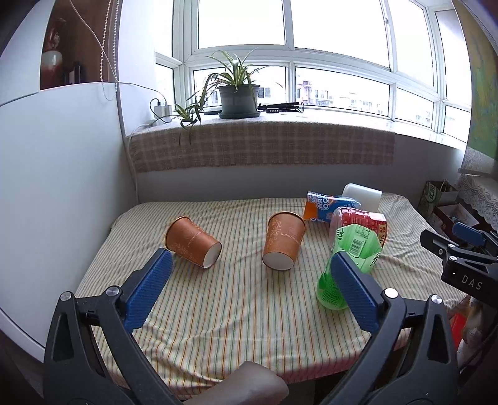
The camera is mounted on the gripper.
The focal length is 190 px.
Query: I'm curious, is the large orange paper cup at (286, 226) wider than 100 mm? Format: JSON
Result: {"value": false}
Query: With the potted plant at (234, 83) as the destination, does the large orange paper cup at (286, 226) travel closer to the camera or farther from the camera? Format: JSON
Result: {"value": "farther"}
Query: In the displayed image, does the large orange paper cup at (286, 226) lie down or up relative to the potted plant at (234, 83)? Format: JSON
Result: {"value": "down"}
